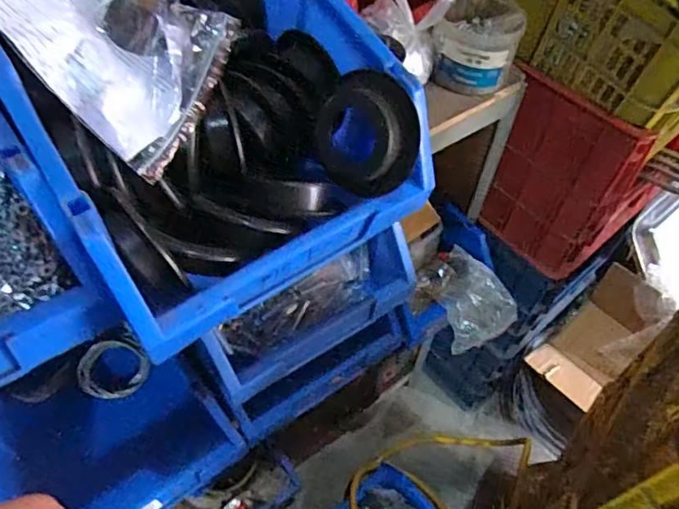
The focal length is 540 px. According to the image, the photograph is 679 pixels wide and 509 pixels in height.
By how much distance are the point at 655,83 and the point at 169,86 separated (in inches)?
22.53

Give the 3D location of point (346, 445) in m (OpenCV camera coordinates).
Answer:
(0.019, 0.513, 1.442)

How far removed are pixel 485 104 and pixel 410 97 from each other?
288mm

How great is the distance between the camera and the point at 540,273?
3.206ft

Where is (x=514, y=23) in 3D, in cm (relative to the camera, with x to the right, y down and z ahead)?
(21.8, -28.7, 65.7)

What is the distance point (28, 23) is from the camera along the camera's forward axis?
0.43 meters

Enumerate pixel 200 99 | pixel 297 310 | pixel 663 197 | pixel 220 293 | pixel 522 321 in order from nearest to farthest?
pixel 220 293 < pixel 200 99 < pixel 297 310 < pixel 522 321 < pixel 663 197

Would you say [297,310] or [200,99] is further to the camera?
[297,310]

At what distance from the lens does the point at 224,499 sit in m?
1.14

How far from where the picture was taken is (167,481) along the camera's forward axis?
2.472 ft

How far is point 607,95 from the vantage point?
2.323ft

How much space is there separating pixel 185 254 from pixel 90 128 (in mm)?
125

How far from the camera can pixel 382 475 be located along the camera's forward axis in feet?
4.28

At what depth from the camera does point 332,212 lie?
0.48 metres

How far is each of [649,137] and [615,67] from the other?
0.11 m

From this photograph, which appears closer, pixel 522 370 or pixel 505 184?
pixel 505 184

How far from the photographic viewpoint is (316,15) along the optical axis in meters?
0.51

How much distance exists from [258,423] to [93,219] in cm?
50.2

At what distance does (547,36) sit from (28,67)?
2.088 ft

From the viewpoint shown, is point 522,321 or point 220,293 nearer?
point 220,293

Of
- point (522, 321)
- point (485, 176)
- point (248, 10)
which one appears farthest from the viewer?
point (522, 321)

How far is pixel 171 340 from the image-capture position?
408 mm

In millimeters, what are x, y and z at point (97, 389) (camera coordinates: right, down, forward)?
(-392, 220, 894)
